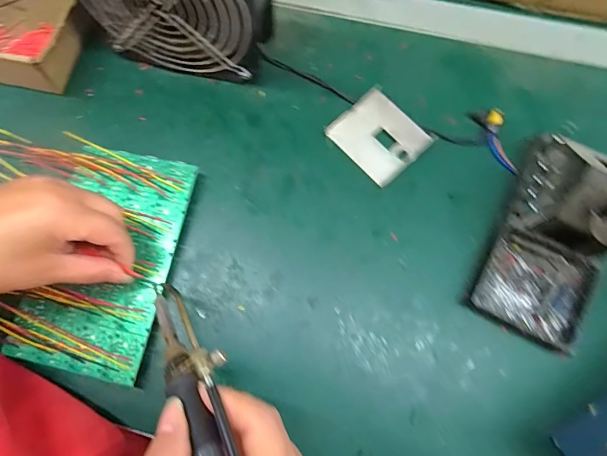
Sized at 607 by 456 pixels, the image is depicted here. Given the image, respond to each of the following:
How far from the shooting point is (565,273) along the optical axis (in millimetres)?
313

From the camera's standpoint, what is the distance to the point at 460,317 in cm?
30.6

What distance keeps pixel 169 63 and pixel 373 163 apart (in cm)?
20.7

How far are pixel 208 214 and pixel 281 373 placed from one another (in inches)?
5.57

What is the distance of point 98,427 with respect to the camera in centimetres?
24.0

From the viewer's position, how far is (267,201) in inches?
12.72

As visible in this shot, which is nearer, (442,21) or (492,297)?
(492,297)

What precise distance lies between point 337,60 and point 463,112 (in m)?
0.125

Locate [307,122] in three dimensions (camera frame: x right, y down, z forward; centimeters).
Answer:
(0.3, -9.6, 34.6)

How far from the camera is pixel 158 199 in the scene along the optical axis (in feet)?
0.986

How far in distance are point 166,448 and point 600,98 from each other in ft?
1.468

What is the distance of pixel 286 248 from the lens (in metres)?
0.312

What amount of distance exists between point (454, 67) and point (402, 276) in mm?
204

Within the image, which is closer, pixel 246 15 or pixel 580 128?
pixel 246 15

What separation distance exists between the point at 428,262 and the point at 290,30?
0.256 m

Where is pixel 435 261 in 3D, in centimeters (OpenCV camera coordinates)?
(10.6, 2.7, 31.7)

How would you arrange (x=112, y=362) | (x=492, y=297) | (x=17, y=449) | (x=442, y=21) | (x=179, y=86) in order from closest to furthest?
1. (x=17, y=449)
2. (x=112, y=362)
3. (x=492, y=297)
4. (x=179, y=86)
5. (x=442, y=21)

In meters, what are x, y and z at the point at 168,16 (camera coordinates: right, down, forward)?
(-0.106, -0.165, 0.286)

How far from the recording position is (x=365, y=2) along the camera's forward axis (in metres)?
0.390

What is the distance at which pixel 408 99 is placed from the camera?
1.159 feet

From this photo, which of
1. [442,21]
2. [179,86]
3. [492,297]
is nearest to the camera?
[492,297]

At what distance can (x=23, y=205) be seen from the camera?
203mm

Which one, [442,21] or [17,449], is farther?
[442,21]
